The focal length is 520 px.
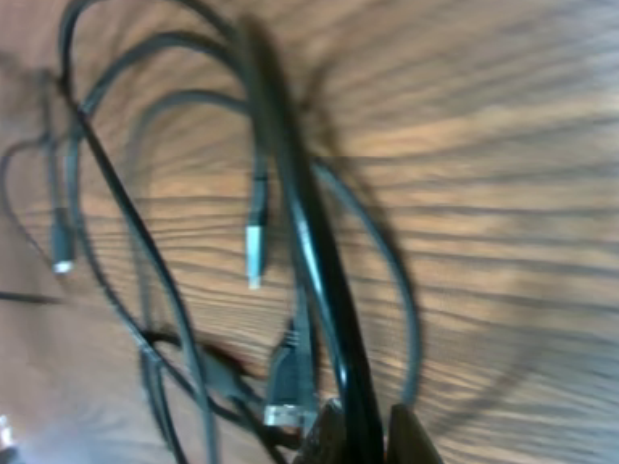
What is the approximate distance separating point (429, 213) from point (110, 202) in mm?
208

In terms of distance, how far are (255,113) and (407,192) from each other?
0.065 metres

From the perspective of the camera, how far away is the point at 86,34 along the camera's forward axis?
0.254m

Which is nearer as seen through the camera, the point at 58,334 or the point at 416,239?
the point at 416,239

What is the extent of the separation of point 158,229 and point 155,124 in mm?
53

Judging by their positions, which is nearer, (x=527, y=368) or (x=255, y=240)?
(x=527, y=368)

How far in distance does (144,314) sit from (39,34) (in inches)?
6.22

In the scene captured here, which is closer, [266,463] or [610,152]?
[610,152]

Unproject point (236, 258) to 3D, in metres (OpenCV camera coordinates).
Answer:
(-0.028, 0.011, 0.213)

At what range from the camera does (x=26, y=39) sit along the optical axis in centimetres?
31.0

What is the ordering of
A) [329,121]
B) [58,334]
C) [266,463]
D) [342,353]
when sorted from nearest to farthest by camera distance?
[342,353] → [329,121] → [266,463] → [58,334]

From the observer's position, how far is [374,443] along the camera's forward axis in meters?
0.078

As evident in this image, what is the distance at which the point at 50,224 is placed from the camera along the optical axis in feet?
1.263

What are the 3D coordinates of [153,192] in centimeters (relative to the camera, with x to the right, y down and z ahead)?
(-7.0, -1.8, 25.1)

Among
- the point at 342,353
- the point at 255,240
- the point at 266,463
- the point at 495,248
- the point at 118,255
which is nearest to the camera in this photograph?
the point at 342,353

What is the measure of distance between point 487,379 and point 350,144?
0.075 m

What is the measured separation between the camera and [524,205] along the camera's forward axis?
0.367ft

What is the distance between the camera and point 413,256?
142mm

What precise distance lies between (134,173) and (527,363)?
0.659 ft

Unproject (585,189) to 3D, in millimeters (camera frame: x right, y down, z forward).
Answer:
(57, -9, 101)

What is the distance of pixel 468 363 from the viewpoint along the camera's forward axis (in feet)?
0.452

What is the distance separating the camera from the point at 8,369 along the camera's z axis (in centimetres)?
71.0

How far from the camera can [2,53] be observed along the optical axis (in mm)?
351
